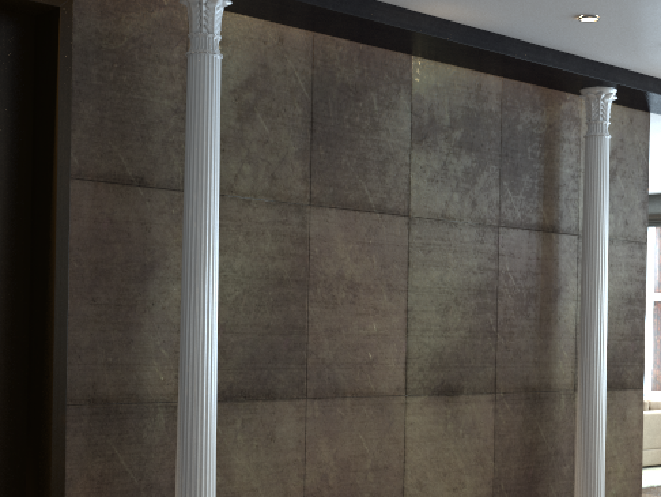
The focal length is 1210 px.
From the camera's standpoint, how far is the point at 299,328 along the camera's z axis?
246 inches

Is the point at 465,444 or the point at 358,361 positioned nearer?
the point at 358,361

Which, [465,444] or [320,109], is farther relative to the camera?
[465,444]

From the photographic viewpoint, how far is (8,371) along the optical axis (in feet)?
17.9

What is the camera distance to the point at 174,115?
19.0 ft

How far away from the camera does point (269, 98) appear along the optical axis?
617 cm

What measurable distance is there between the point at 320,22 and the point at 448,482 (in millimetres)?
2699

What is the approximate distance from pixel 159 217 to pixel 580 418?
3.13 m

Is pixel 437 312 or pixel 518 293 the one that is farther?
pixel 518 293

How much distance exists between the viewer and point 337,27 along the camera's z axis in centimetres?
623

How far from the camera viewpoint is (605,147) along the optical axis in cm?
749

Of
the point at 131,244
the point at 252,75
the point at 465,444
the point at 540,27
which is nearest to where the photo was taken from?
the point at 131,244

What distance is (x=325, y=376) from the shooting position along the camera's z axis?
6.34 m

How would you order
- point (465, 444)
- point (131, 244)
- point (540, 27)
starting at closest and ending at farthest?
point (131, 244) < point (540, 27) < point (465, 444)

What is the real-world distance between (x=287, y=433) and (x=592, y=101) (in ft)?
9.69

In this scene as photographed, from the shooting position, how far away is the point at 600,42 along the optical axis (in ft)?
22.3

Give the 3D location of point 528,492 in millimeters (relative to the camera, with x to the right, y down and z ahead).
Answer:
(1230, 1512, 7368)

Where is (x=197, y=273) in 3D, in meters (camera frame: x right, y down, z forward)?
(-0.60, 0.11, 5.51)

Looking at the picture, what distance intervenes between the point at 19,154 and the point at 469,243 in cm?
273

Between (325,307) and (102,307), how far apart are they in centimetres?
132

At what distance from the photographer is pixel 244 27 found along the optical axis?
6.08m

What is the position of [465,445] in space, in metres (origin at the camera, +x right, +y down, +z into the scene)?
(0.80, 1.16, 7.01)

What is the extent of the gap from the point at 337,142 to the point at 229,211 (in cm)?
81
